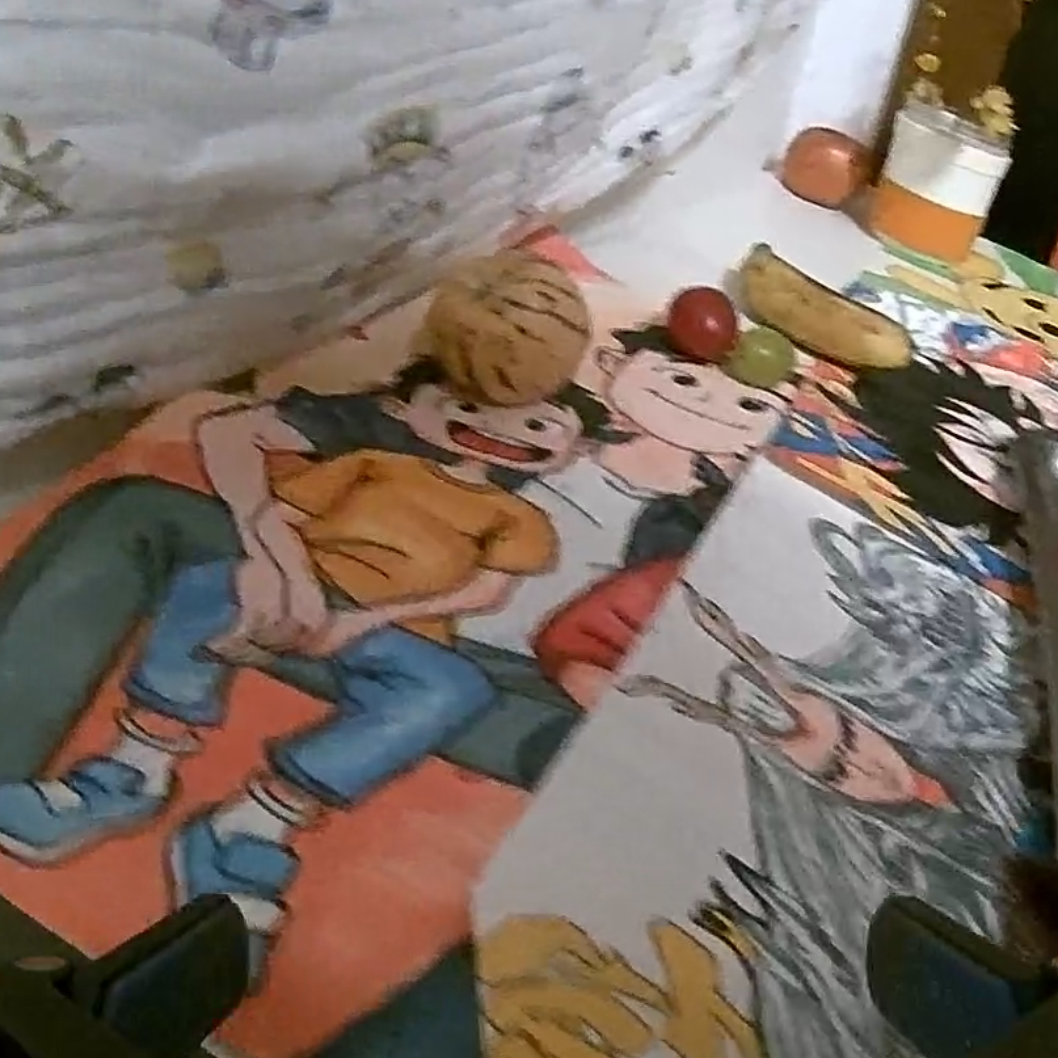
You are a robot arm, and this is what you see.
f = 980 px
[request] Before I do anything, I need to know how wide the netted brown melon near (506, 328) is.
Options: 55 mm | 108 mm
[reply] 55 mm
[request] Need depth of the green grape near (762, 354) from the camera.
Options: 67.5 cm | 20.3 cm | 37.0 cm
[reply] 37.0 cm
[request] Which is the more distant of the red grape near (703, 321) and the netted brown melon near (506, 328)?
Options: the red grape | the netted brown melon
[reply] the red grape
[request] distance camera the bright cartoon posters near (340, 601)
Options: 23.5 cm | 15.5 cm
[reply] 23.5 cm
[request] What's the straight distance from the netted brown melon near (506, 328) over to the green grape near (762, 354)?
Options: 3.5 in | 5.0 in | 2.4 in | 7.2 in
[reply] 5.0 in
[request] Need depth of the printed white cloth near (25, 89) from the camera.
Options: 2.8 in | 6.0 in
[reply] 6.0 in
